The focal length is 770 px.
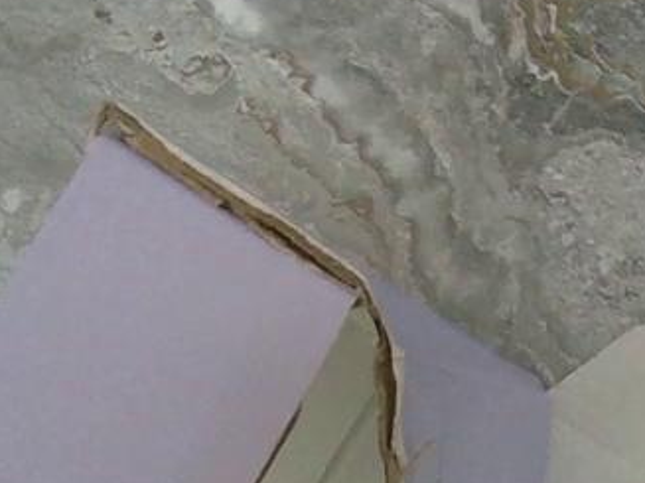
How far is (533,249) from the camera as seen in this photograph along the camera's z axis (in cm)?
21.3

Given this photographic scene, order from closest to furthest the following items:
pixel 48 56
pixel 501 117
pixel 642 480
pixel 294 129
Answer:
pixel 642 480 → pixel 501 117 → pixel 294 129 → pixel 48 56

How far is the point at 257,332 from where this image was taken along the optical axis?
0.08 m

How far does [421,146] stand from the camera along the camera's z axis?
0.24 meters

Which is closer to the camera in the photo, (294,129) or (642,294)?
(642,294)

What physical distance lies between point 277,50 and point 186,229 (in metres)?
0.20

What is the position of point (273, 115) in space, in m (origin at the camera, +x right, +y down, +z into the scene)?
(-0.016, -0.043, 0.270)

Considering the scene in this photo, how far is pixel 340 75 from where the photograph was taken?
262 millimetres

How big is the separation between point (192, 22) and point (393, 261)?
0.432ft

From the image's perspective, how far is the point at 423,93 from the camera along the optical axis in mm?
245

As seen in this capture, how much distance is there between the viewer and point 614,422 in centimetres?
18.9

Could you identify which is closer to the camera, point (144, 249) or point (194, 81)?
point (144, 249)

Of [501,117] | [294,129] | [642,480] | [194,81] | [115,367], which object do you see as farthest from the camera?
[194,81]

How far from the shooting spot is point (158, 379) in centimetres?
8.3

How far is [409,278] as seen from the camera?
22.8cm

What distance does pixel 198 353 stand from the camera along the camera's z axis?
0.08 metres

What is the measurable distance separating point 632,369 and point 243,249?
143 millimetres

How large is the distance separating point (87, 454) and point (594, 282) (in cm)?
15.4

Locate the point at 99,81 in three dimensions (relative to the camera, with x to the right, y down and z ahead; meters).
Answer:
(-0.085, -0.062, 0.313)

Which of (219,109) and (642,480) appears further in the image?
(219,109)

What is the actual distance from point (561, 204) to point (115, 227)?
155 millimetres

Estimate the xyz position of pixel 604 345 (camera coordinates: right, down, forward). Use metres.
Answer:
(0.075, 0.028, 0.196)

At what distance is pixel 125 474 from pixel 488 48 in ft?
0.63
